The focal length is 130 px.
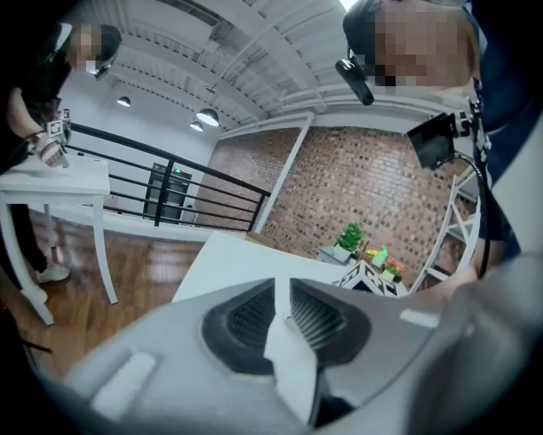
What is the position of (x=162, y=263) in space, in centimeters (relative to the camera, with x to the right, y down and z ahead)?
(-108.2, 46.6, 102.2)

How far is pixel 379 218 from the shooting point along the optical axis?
3.509 feet

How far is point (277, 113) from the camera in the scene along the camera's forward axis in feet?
8.39

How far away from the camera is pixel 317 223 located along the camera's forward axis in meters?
1.54

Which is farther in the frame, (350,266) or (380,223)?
(380,223)

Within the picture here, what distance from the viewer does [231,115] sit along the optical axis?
3403 millimetres

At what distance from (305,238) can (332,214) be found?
45.4 centimetres

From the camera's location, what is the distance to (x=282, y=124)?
7.417ft

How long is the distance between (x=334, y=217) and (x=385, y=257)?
761mm

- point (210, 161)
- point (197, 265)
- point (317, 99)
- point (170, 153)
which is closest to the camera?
point (197, 265)

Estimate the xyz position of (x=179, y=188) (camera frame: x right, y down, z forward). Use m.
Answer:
(-4.046, -1.264, 4.885)

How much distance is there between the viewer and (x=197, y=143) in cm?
434.1

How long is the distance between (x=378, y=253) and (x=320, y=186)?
3.556ft

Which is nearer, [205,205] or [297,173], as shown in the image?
[297,173]

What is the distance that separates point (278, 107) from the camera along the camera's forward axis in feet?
6.73

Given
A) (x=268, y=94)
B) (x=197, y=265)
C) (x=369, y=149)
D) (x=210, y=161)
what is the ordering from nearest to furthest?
(x=197, y=265)
(x=369, y=149)
(x=268, y=94)
(x=210, y=161)

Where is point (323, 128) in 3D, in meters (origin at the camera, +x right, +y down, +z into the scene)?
(0.794, -1.374, 1.640)

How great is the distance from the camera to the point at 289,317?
249 mm

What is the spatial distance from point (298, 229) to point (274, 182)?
947 mm

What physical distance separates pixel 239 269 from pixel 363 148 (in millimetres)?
1793

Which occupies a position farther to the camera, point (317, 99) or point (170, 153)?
point (317, 99)

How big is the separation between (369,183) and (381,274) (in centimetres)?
94.4

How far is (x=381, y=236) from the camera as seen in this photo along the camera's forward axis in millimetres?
1035
